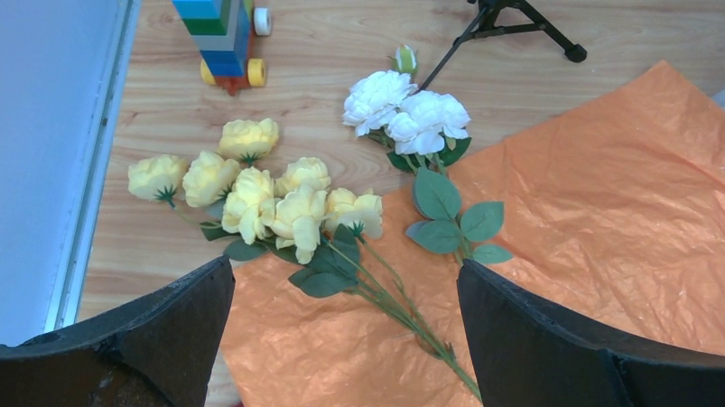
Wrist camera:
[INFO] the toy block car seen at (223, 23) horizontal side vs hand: Left
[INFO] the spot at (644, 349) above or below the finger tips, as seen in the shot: Below
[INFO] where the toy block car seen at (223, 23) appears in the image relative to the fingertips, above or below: Above
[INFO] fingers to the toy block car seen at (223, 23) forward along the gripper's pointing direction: 25 centimetres
